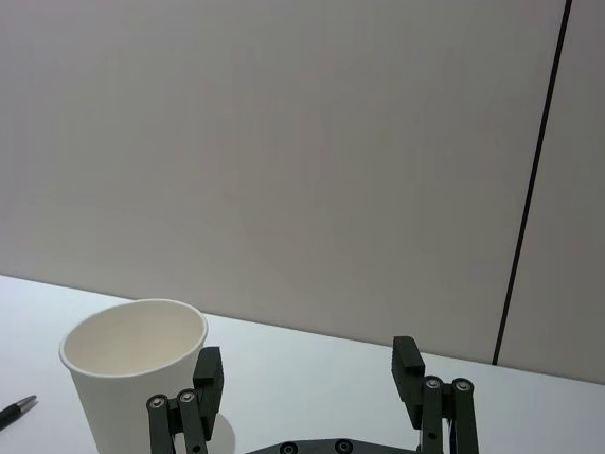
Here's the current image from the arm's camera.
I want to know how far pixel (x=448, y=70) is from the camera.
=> 33.6 cm
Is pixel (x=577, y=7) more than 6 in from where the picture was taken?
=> yes
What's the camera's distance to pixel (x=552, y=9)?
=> 30.6 cm
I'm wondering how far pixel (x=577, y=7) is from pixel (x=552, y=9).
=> 1.6 cm
